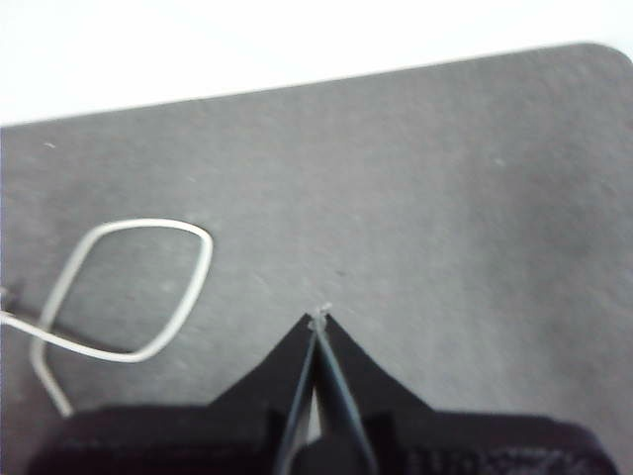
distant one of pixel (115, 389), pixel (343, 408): Pixel (115, 389)
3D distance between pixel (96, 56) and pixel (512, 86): 49.8 centimeters
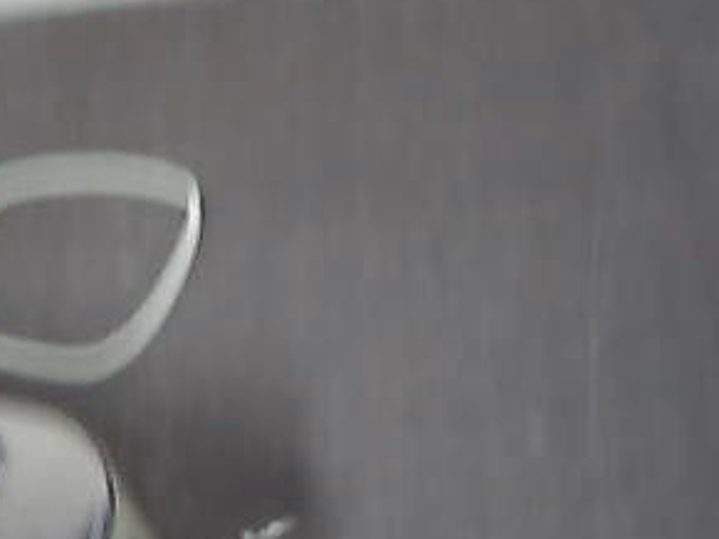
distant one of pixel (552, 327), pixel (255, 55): Pixel (255, 55)
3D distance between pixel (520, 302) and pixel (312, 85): 22.0 centimeters
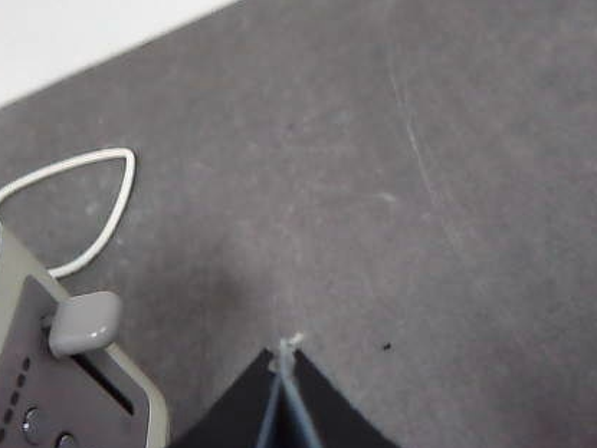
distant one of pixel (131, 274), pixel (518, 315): Pixel (131, 274)
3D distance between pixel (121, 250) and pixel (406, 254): 23.0 centimeters
